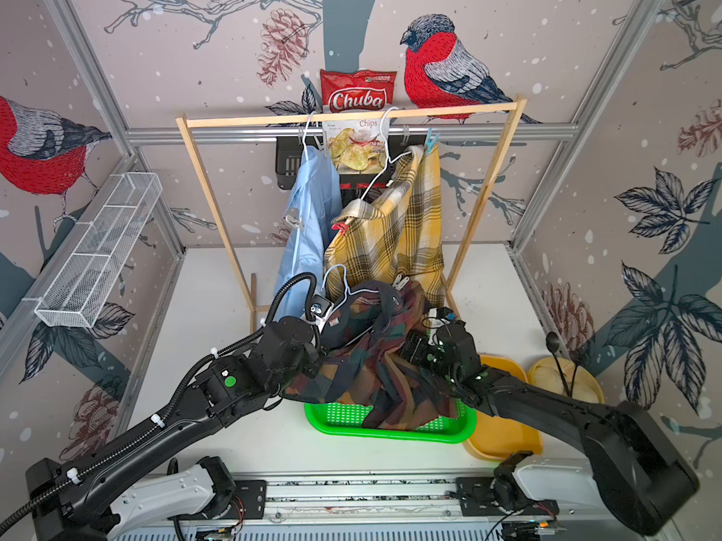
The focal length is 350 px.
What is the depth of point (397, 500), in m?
0.761
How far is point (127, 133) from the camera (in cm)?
93.2
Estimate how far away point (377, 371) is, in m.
0.796
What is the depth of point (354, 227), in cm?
74.0
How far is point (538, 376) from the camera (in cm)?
87.3
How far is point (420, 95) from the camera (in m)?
0.909
